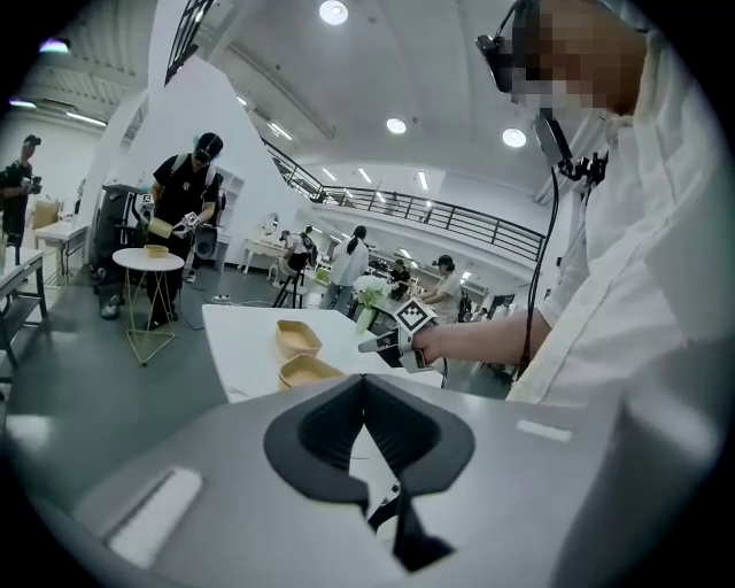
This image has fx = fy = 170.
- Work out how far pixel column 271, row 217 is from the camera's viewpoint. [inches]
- The depth is 142.6 in.
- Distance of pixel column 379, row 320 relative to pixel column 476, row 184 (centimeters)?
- Close to 438.7 cm.
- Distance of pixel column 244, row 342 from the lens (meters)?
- About 0.416 m from the camera.
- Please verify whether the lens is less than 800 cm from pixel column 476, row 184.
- Yes.
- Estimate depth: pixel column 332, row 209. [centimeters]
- Depth: 516.7 cm.
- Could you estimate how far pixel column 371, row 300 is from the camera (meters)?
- Depth: 0.762 m.
